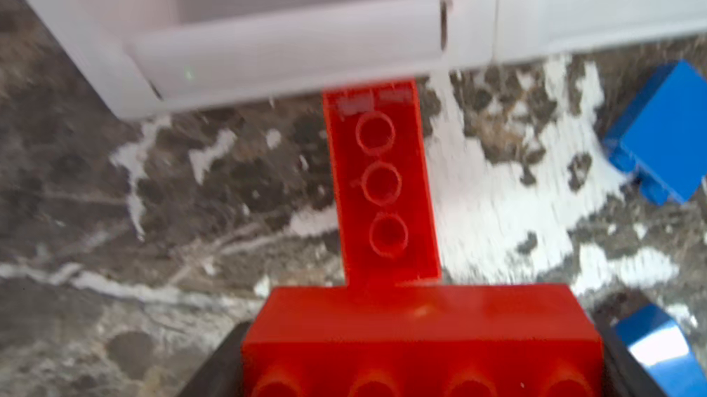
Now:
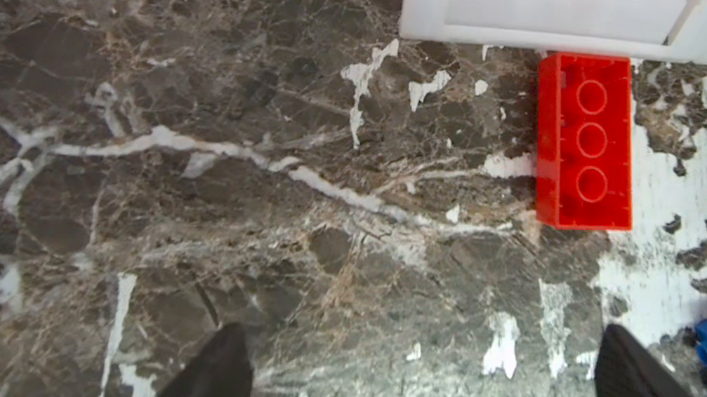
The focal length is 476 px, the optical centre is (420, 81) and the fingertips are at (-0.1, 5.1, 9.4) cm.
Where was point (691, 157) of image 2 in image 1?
[540, 161]
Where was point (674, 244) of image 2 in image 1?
[531, 266]
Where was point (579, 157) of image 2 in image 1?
[369, 207]
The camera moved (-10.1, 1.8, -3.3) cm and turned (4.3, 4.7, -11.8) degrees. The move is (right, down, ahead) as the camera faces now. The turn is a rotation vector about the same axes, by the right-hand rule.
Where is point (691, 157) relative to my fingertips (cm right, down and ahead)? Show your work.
In image 1: (540, 161)
Lens distortion: small
Without the rotation = (540, 161) rotated by (-4.3, -4.7, 11.8) degrees = (479, 216)
Parallax in x = 479 - 691 = -212 px
Pixels from centre = 479 - 420 = 59 px
Depth = (focal length * move right - pixels from centre * move ahead) / parallax = (476 * (-10.1) - 59 * (-3.3)) / (-212) = (-4807.6 - (-194.7)) / (-212) = -4612.9 / (-212) = 21.8 cm
Right of the camera ~ 12.5 cm
Down from the camera ~ 3.3 cm
From the fingertips = (right, down, depth) - fingertips = (12.5, 3.3, 21.8) - (-0.1, 5.1, 9.4) = (12.6, -1.8, 12.4) cm
Between the fingers? no
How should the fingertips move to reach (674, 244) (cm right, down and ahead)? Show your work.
In image 1: (531, 266)
Lens distortion: small
Without the rotation = (531, 266) rotated by (-4.3, -4.7, 11.8) degrees = (449, 321)
Parallax in x = 449 - 674 = -225 px
Pixels from centre = 449 - 420 = 29 px
Depth = (focal length * move right - pixels from centre * move ahead) / parallax = (476 * (-10.1) - 29 * (-3.3)) / (-225) = (-4807.6 - (-95.7)) / (-225) = -4711.9 / (-225) = 20.9 cm
Right of the camera ~ 11.2 cm
Down from the camera ~ 6.7 cm
From the fingertips = (right, down, depth) - fingertips = (11.2, 6.7, 20.9) - (-0.1, 5.1, 9.4) = (11.3, 1.6, 11.5) cm
Between the fingers? no
